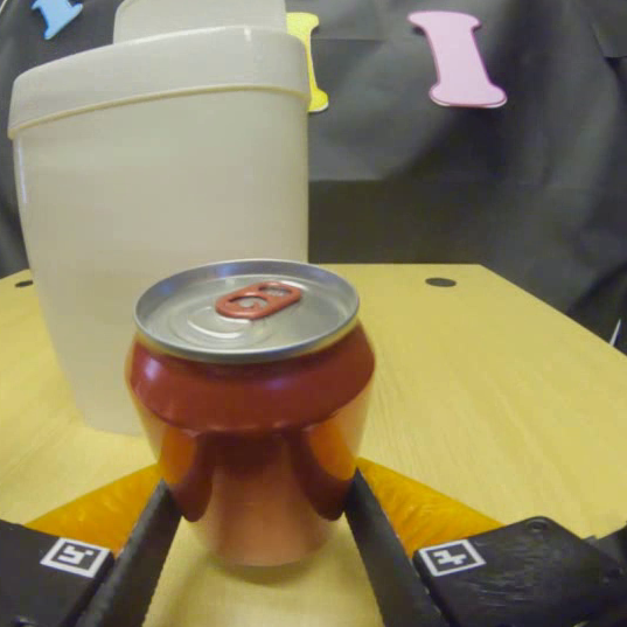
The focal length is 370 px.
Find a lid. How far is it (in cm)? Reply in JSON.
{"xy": [234, 312], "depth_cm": 8.4}
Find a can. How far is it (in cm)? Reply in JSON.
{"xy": [249, 359], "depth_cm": 7.2}
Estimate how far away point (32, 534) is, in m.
0.063
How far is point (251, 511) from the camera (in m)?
0.089
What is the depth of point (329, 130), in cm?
67.0
